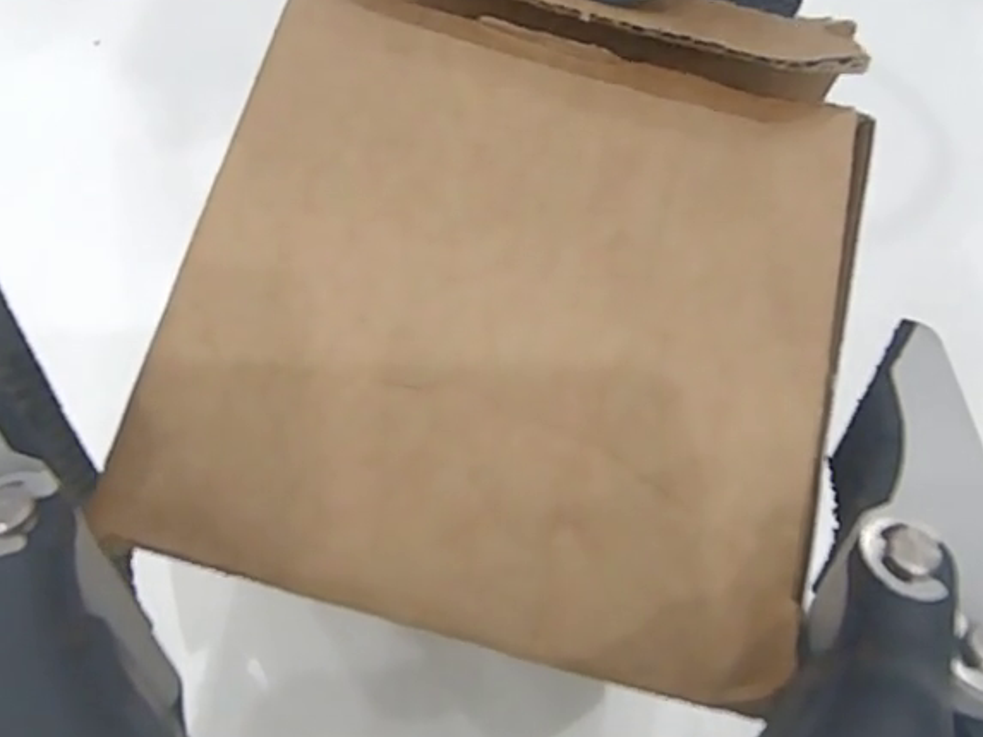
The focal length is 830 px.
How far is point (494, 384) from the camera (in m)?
0.10
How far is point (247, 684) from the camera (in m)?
0.16
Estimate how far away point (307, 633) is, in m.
0.16
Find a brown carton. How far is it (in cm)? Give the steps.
Location: (494, 348)
Endpoints: (199, 223), (830, 378)
Apparent span = sqrt((830 - 199)^2 + (378 - 223)^2) = 650 px
Actual span ≈ 8.3 cm
Depth = focal length * actual span / apparent span = 830 * 8.3 / 650 = 10.6 cm
